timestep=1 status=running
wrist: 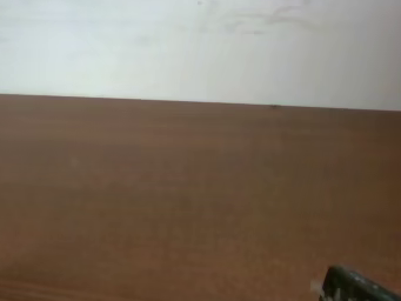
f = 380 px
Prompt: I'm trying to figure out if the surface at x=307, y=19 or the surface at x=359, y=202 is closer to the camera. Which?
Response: surface at x=359, y=202

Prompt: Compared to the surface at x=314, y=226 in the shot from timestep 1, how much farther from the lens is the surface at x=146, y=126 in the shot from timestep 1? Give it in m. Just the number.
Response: 0.157

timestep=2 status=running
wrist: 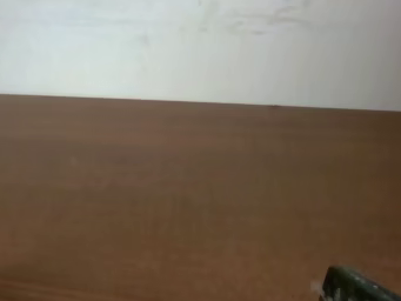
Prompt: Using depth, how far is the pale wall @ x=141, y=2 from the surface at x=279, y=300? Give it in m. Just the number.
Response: 0.437

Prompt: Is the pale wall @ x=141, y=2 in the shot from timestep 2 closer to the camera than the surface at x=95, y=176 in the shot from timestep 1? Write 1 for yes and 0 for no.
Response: 0

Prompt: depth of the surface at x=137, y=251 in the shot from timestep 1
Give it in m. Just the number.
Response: 0.337

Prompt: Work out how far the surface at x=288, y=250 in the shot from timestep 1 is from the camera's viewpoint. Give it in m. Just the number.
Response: 0.357

